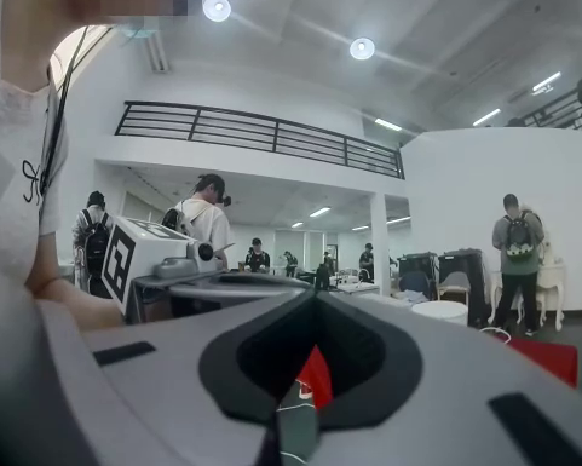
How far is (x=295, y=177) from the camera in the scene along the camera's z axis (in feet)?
9.381

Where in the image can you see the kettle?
[441, 312]

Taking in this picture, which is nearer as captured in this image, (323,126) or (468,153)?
(468,153)

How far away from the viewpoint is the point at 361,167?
3.242 m

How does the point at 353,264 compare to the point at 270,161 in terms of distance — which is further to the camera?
the point at 353,264

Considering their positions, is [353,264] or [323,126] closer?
[323,126]

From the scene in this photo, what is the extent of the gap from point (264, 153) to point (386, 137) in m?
2.981

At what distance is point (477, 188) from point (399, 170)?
1806mm

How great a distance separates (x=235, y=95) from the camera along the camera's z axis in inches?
108.28

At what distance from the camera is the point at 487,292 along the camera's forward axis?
1529 mm

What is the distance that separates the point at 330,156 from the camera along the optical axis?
3.082 m

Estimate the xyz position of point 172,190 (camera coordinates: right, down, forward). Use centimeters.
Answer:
(-244.3, -78.4, 345.3)

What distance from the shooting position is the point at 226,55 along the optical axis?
254.9cm

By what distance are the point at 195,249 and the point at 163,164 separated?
312.3 cm

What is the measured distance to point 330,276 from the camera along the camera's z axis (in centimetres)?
475.1

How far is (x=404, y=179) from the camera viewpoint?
323.2cm

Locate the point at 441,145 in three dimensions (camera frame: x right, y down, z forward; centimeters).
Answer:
(257.7, -146.6, 227.3)

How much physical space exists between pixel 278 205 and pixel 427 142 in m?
3.403
